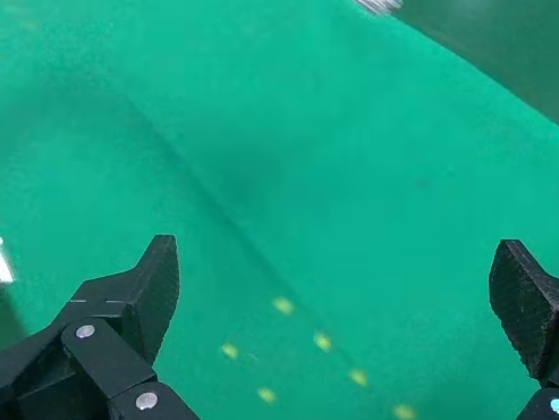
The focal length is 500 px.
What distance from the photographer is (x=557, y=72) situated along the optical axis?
53.6 cm

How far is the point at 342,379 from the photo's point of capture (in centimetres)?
45.8

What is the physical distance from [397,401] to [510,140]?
29.5 cm

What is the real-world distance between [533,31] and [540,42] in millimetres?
18

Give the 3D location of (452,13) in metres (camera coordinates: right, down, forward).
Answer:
(0.216, -0.245, 0.610)

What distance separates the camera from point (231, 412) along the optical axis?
47.5 centimetres

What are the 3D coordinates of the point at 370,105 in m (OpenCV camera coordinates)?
(0.109, -0.125, 0.590)

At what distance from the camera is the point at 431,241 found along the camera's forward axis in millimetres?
497

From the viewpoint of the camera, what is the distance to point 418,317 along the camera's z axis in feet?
1.537

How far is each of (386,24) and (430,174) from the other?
0.224 meters

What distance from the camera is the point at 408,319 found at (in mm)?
471

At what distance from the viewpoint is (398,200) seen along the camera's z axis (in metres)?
0.528

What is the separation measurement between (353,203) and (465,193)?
0.119 meters

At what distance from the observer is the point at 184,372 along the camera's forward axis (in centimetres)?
50.9

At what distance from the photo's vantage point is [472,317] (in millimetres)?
454

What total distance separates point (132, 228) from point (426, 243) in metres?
0.345

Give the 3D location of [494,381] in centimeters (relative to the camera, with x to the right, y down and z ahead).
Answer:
(19.2, 15.3, 42.4)

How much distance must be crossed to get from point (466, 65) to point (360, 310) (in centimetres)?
31.3
